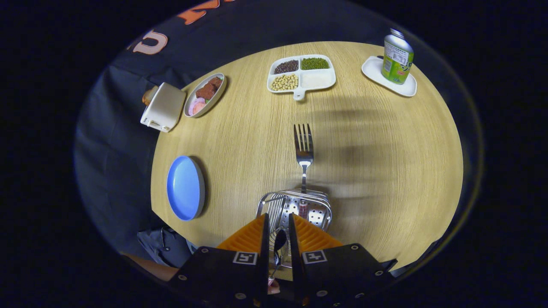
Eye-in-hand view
| farther one between the white tray at pixel (376, 72) and the blue plate at pixel (185, 187) | The blue plate |
| depth reading for the point at (330, 185) | 0.199 m |
| estimated depth of the point at (279, 60) | 0.290 m |
| depth reading for the round wooden table at pixel (385, 171) | 0.164 m |
| closer to viewer the point at (287, 168) vs the point at (251, 232) | The point at (251, 232) |
| the point at (257, 226) observed depth | 0.113 m |
| the point at (367, 87) depth from viewpoint | 0.196 m |
